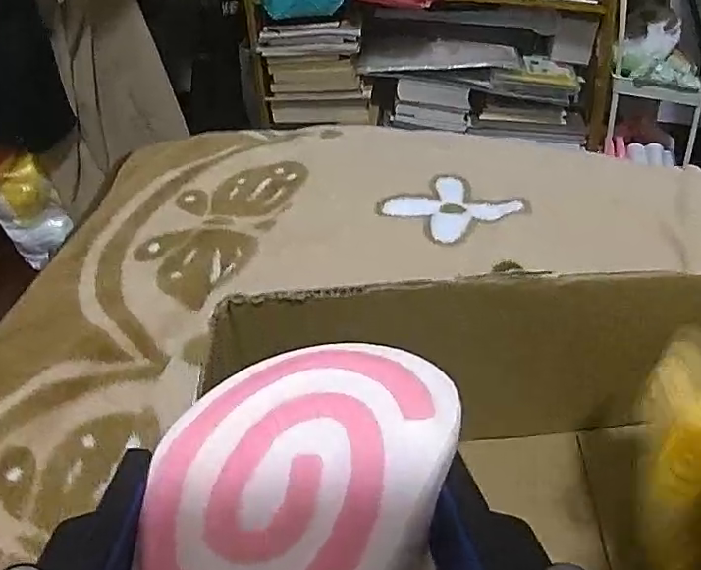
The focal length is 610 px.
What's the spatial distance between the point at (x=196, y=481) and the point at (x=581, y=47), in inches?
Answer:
~48 inches
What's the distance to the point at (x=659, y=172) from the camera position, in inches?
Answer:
~20 inches
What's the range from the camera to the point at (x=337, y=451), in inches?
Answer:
~4 inches
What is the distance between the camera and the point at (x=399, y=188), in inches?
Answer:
~19 inches
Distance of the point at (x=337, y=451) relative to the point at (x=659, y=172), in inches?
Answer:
~21 inches
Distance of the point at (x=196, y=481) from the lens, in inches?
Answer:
~4 inches
